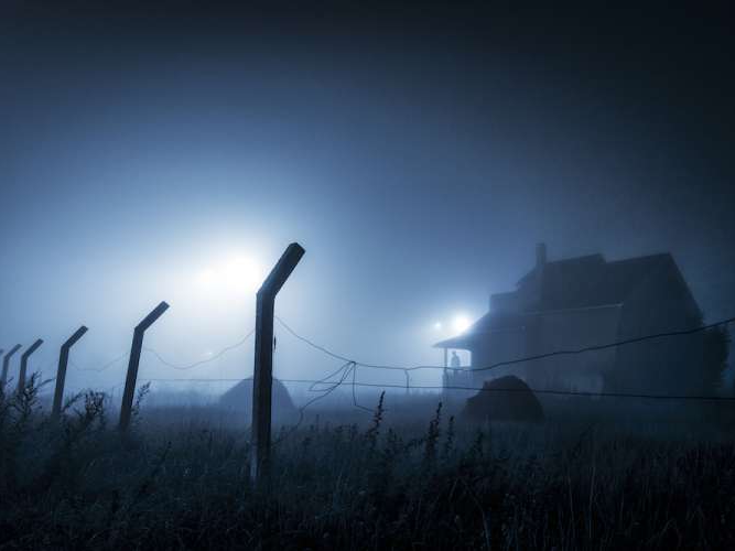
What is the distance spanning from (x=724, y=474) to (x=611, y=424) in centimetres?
800

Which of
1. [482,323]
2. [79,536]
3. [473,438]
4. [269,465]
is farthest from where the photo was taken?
[482,323]

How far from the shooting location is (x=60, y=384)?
9.54 meters

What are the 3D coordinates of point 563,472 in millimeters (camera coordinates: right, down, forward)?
(2150, 2162, 4485)

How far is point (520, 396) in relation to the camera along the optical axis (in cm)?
1253

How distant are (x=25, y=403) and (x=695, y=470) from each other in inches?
306

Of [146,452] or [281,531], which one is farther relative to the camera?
[146,452]

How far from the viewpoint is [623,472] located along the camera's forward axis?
4668 millimetres

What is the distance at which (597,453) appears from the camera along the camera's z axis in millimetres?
6182

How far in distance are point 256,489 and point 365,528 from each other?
1.33 m

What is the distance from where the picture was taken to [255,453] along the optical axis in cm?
404

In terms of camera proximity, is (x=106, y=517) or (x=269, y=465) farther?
(x=269, y=465)

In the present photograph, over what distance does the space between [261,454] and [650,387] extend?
21555 millimetres

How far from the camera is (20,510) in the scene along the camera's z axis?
10.9ft

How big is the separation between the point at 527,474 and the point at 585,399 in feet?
51.8

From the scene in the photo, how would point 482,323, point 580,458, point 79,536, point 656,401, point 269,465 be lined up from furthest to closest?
point 482,323 → point 656,401 → point 580,458 → point 269,465 → point 79,536

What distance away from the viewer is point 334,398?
30.4 metres

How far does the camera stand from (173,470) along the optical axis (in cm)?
464

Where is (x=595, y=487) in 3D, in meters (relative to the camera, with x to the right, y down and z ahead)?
(2.15, 2.01, 3.86)

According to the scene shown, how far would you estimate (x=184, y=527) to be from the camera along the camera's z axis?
283 centimetres

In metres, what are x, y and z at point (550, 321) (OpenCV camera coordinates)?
(11.59, 2.92, 25.93)

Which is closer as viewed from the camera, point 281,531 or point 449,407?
point 281,531

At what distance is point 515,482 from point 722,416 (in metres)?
15.5
